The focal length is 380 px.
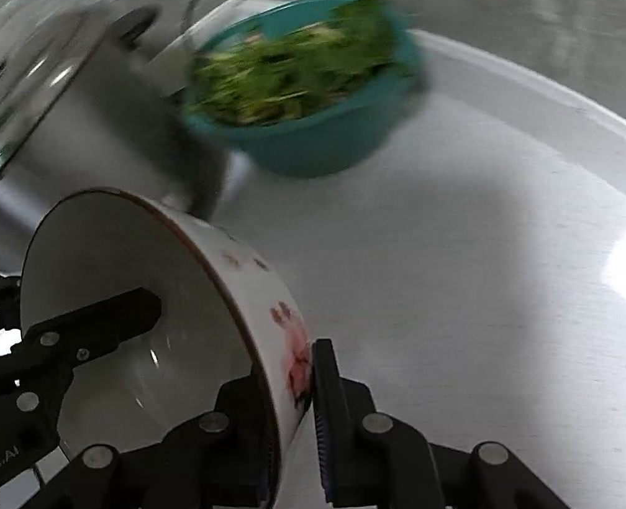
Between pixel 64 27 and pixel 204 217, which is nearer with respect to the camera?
pixel 64 27

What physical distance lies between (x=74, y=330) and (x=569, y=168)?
34.5 centimetres

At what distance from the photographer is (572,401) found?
195mm

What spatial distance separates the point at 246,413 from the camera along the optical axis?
0.083 m

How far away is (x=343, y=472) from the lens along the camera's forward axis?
66 millimetres

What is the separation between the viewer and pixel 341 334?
10.34 inches

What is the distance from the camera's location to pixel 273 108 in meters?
0.281

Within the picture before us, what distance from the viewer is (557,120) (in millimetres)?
242

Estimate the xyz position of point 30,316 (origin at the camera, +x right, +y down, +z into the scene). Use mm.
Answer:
(-115, 25, 124)

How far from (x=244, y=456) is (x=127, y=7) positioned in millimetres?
503

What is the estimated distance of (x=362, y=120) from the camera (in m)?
0.261

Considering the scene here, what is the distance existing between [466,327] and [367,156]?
0.165 m

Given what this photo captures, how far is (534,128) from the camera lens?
268 millimetres

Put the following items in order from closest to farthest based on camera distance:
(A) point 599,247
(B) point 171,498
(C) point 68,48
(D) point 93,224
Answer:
(B) point 171,498 < (D) point 93,224 < (C) point 68,48 < (A) point 599,247

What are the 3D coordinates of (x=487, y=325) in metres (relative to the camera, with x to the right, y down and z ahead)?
(0.118, 0.048, 0.236)

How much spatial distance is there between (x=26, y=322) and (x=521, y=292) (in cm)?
28.7

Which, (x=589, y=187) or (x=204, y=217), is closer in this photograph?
(x=589, y=187)
